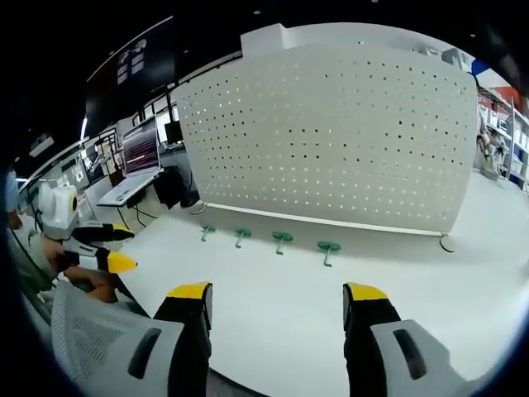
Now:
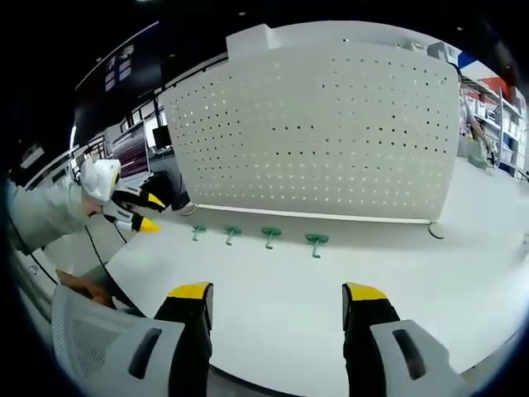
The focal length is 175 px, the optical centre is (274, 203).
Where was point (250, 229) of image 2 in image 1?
[261, 233]
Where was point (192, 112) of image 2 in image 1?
[205, 109]
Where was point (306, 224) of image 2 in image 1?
[318, 231]
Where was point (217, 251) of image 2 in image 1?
[226, 254]
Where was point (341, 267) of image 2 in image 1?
[352, 277]
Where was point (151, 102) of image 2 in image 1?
[164, 97]
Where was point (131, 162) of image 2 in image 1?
[142, 156]
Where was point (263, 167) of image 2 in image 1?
[277, 169]
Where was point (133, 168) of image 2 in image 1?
[143, 162]
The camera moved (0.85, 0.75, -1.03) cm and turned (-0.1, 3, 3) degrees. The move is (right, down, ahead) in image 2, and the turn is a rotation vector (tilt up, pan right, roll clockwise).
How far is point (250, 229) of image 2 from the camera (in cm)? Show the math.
Match in image 1: (261, 233)
Lens distortion: small
With the camera's turn undone = (261, 233) rotated by (0.1, -3, -3) degrees = (253, 234)
Parallax in y = 234 - 229 = 5 px, too small to triangulate
Estimated depth: about 39.5 cm
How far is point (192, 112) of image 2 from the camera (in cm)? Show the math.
Match in image 1: (205, 109)
Lens distortion: too large to triangulate
Estimated depth: about 35.7 cm
